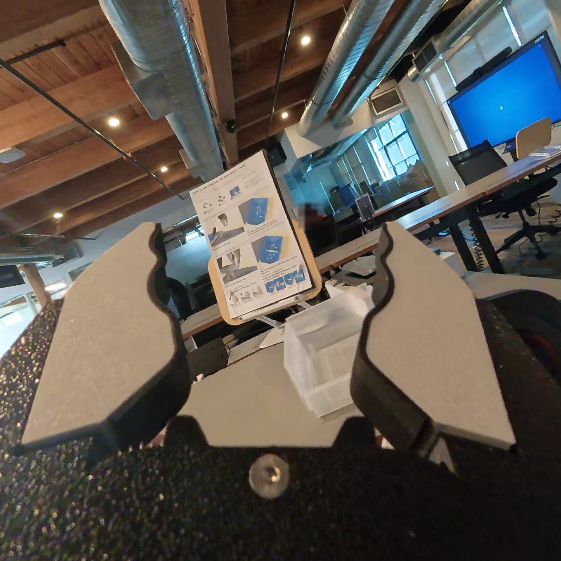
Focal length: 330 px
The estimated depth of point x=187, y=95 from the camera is 282 cm.
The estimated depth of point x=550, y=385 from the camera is 7 cm.
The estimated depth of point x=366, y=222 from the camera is 421 cm.
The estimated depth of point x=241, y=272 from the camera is 101 cm.
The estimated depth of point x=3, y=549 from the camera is 5 cm.
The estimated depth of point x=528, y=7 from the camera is 441 cm.
